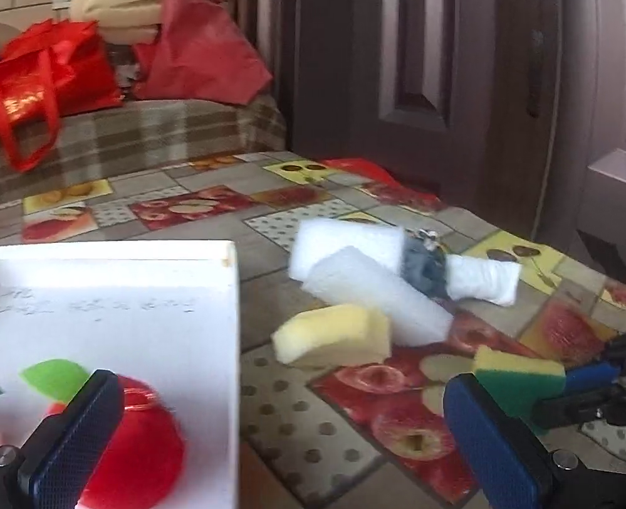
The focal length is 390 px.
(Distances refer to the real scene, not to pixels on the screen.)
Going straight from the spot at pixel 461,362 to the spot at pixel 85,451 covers 246 mm.
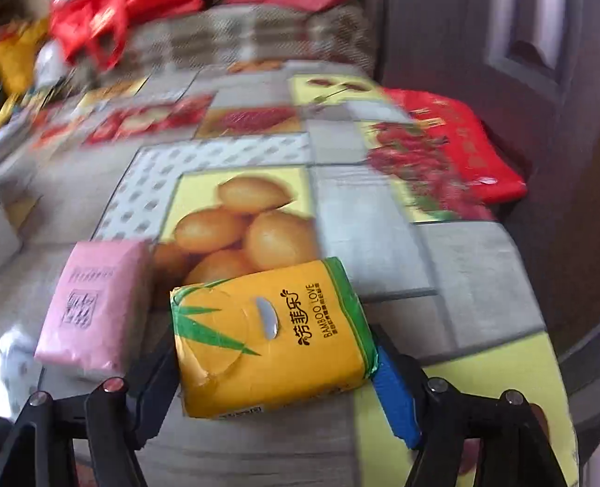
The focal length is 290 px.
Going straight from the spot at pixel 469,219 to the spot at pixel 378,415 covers 142 mm.
